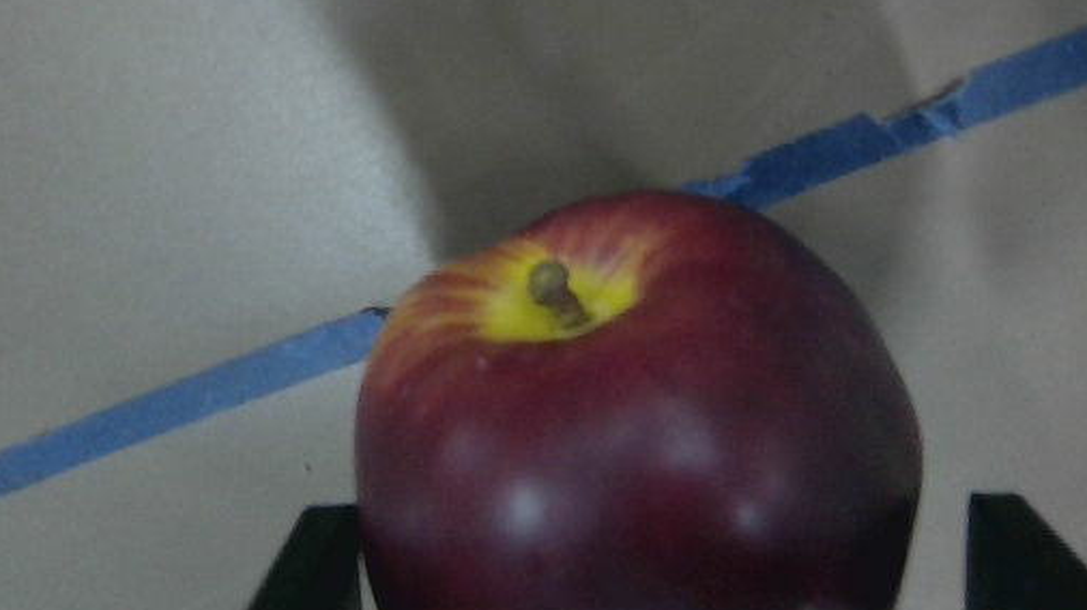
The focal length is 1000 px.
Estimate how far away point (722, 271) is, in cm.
13.0
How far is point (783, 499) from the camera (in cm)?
11.5
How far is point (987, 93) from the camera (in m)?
0.155
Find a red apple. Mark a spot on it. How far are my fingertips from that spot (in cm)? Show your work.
Where the fingertips would meet: pixel (656, 523), depth ~ 16.0 cm
Red apple: pixel (636, 445), depth ~ 11.4 cm
Ahead = object depth - fingertip depth = 11.4 - 16.0 = -4.6 cm
Right of the fingertips ~ -0.6 cm
Down from the fingertips ~ -2.6 cm
Straight-line distance = sqrt(ahead**2 + right**2 + down**2) = sqrt((-4.6)**2 + (-0.6)**2 + (-2.6)**2) = 5.3 cm
